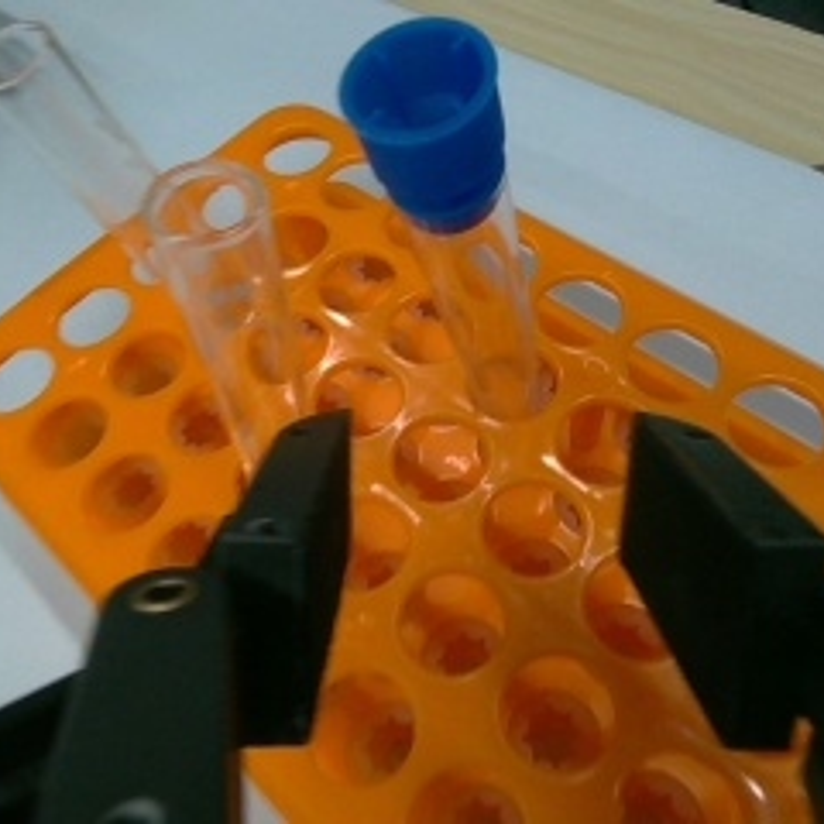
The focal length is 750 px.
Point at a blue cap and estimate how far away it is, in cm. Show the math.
Pixel: (417, 84)
Edges: (362, 133), (498, 118)
Size in pixels = √((498 − 362)² + (133 − 118)²) = 137 px
Physical size ≈ 1.4 cm
Distance from the camera = focal length × physical size ÷ size in pixels = 750 × 1.4 ÷ 137 = 7.7 cm
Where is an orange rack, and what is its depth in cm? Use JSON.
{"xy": [509, 712], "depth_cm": 12.0}
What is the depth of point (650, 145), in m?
0.248
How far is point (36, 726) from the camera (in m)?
0.064
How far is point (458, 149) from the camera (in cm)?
7.4
